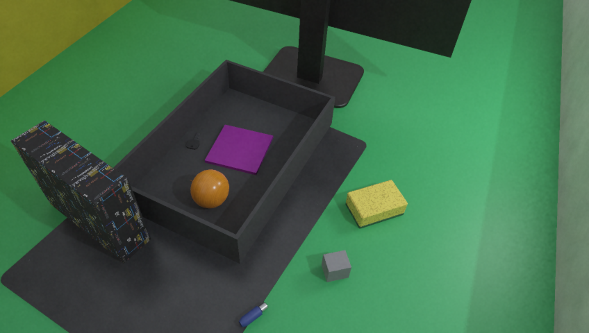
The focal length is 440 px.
Which is closest to the camera between the sponge at (376, 204) and the plug at (253, 314)? Format: JSON
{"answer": "plug"}
So how far away from us is the block at (336, 266) in this picture? Answer in metres. Format: JSON
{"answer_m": 0.695}
Can you measure the sponge at (376, 204) to the plug at (253, 314)? Answer in metres. Format: JSON
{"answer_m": 0.282}
What's the depth of the tile at (239, 149) in this frame? Answer in metres. Format: JSON
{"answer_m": 0.883}
Estimate how far the tile at (239, 149) lies from the block at (336, 266) in the physical scene. Answer in metres. Format: JSON
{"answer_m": 0.319}
How far does the spot at pixel (249, 83) sit from the spot at pixel (508, 177)? Answer in metres. Format: JSON
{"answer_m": 0.570}
What's the range from the camera to the spot at pixel (143, 61)? Answer in metres. Format: JSON
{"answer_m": 1.081}
